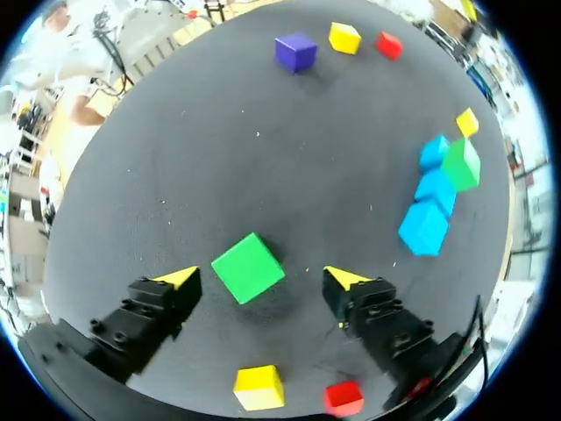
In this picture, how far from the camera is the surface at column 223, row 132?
14.2 centimeters
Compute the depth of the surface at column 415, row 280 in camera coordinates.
11.6 centimeters
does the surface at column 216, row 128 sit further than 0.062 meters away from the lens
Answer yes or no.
Yes
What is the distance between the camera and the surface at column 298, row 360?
10.9 centimeters
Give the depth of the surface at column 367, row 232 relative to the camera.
12.6 centimeters
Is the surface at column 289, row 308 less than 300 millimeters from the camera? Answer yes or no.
Yes
